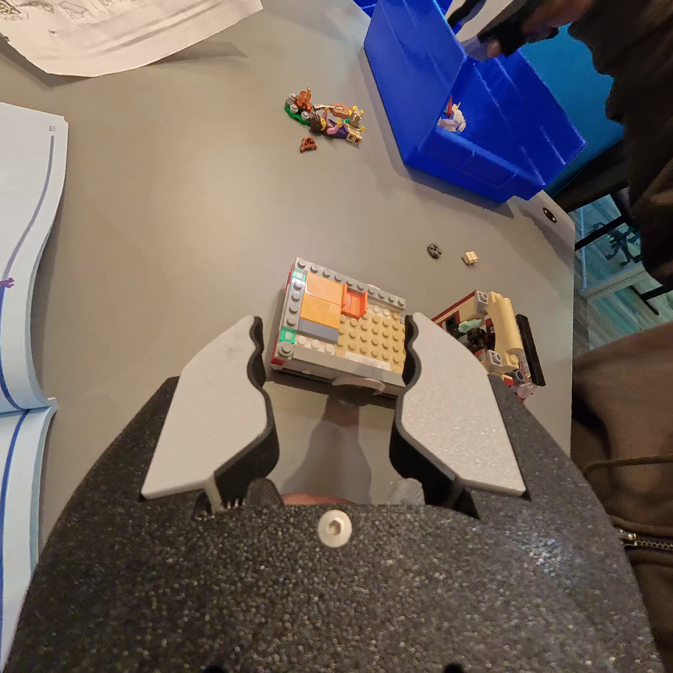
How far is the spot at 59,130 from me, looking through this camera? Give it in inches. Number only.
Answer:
6
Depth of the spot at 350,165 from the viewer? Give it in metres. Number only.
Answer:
0.28
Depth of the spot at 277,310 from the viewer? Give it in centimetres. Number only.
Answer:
18
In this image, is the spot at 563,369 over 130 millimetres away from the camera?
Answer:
Yes
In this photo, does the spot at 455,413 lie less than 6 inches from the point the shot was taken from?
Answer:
Yes
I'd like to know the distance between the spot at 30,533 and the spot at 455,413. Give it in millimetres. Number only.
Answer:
135
